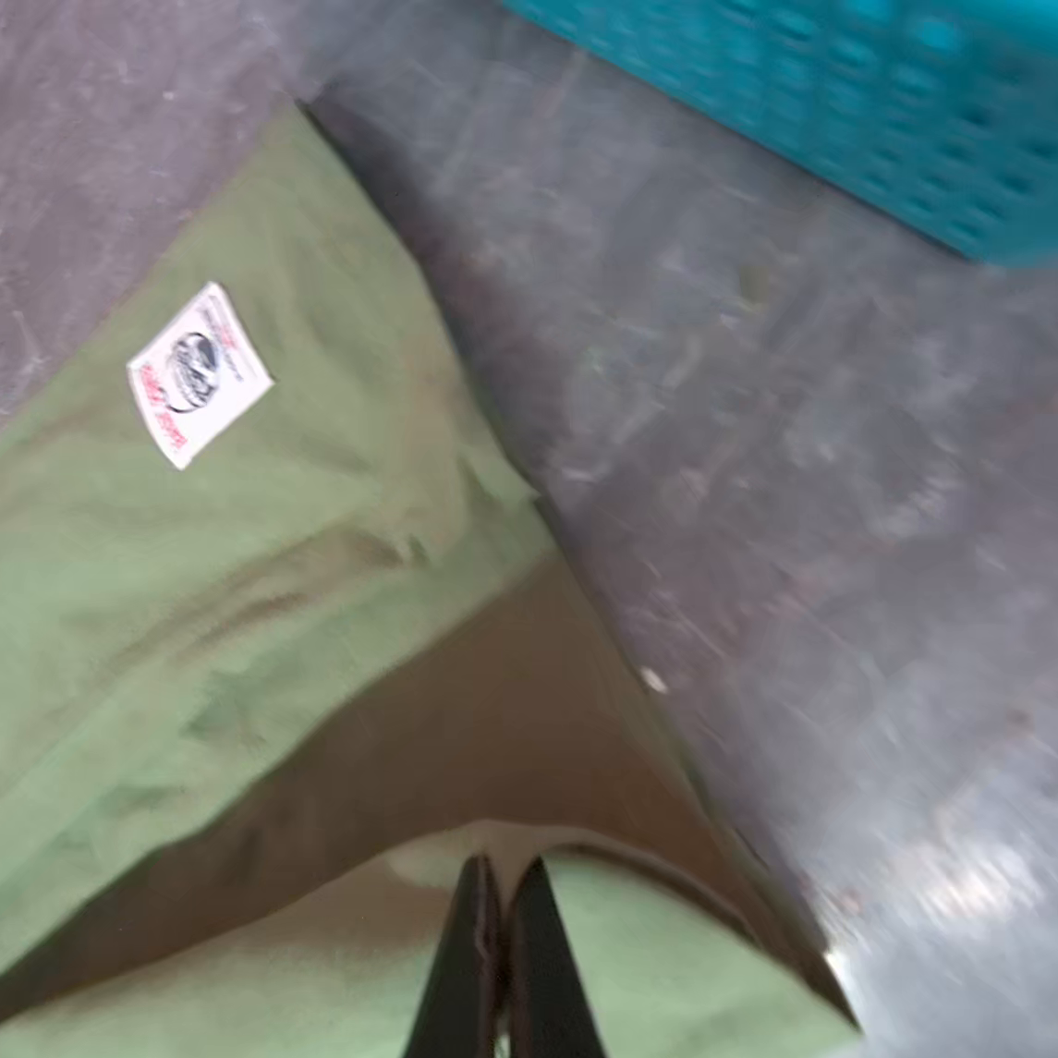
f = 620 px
1. What's the distance to the small white label at pixel (x=198, y=375) from the camera position, in cm? Use a full sentence.
From the viewpoint of this photo, the small white label at pixel (x=198, y=375) is 18.9 centimeters away.
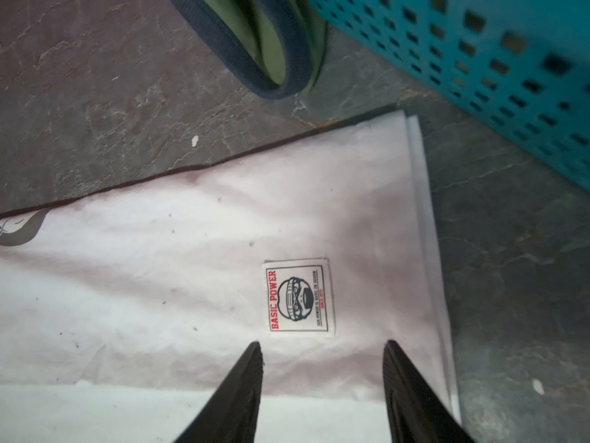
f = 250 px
2. What's the distance to the cloth at pixel (x=118, y=297) from the camera position, in cm? Use a full sentence.
From the viewpoint of this photo, the cloth at pixel (x=118, y=297) is 17.5 centimeters away.
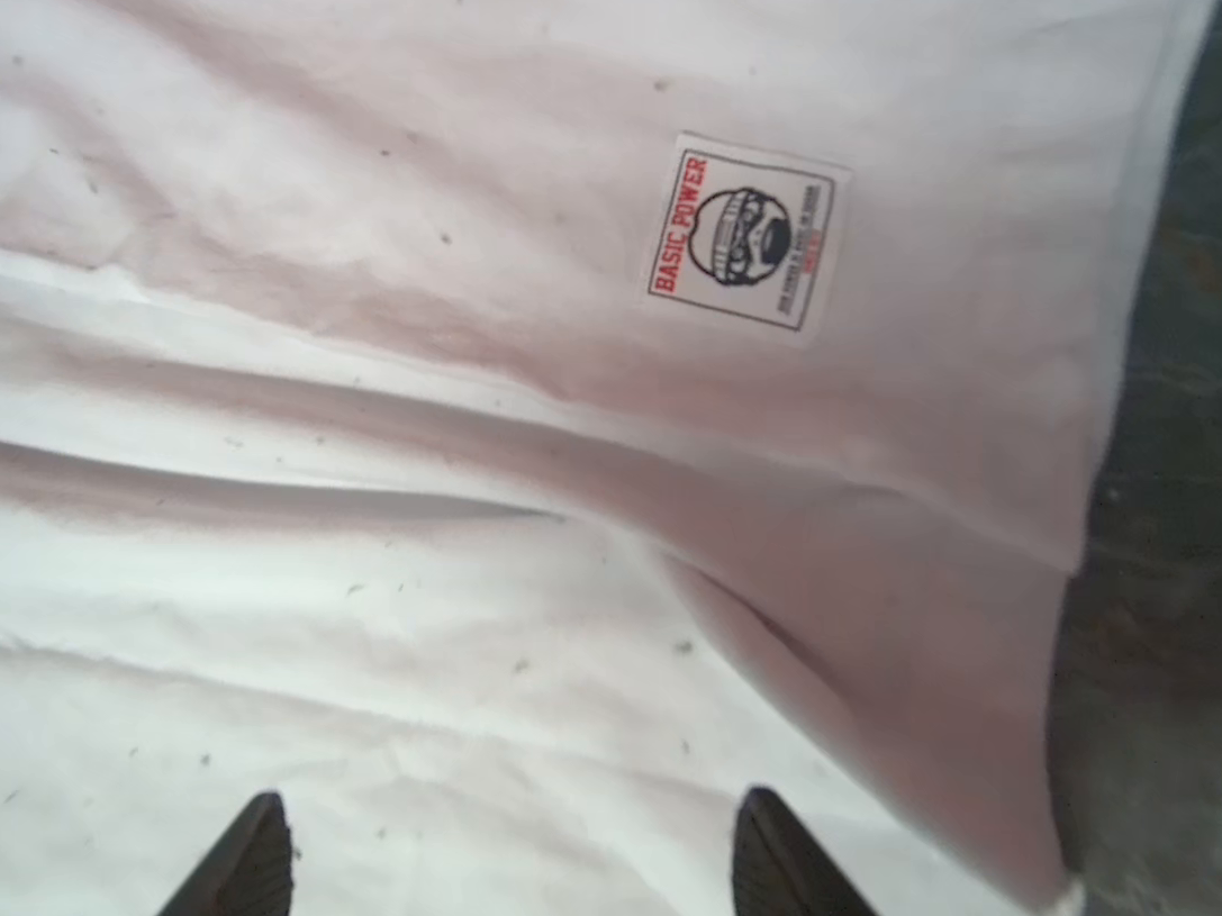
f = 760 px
3. What's the distance to the sewn label at pixel (x=751, y=208) from the camera position, in cm? Use a full sentence.
From the viewpoint of this photo, the sewn label at pixel (x=751, y=208) is 17.9 centimeters away.
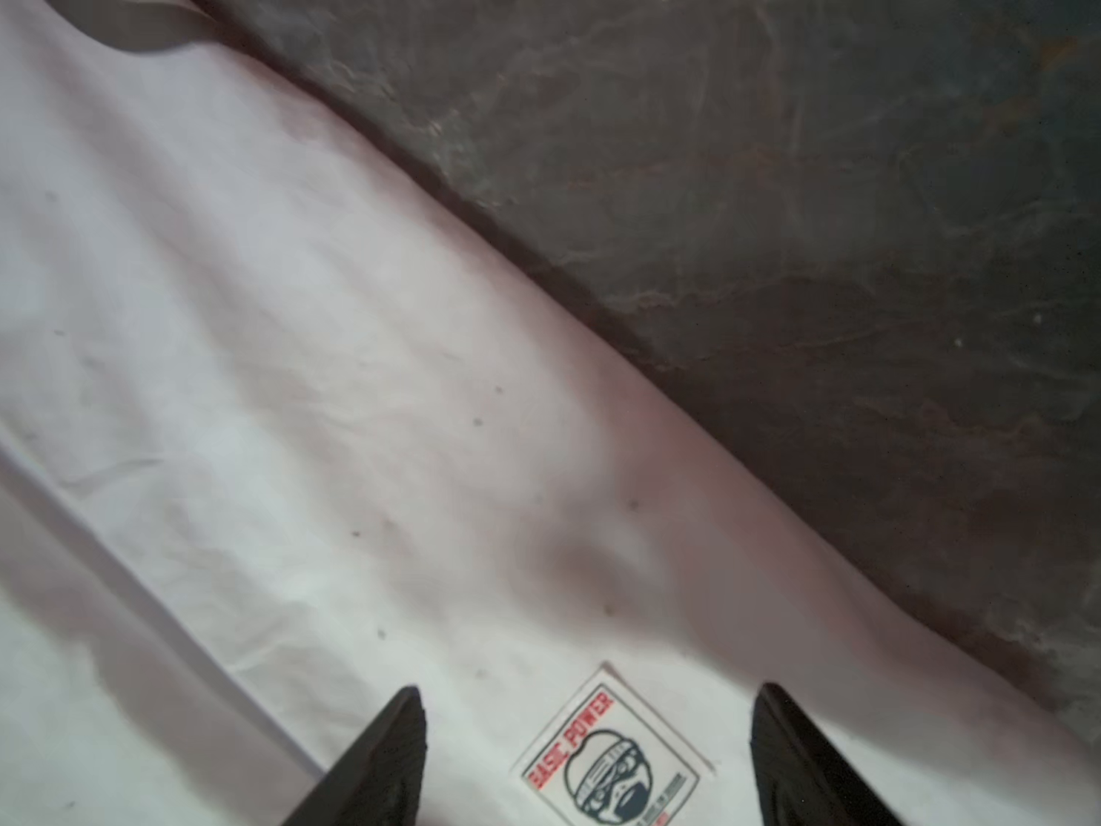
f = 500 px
4. What's the distance to the cloth at pixel (x=276, y=471) from the camera position, in cm? Use a full sentence.
From the viewpoint of this photo, the cloth at pixel (x=276, y=471) is 13.6 centimeters away.
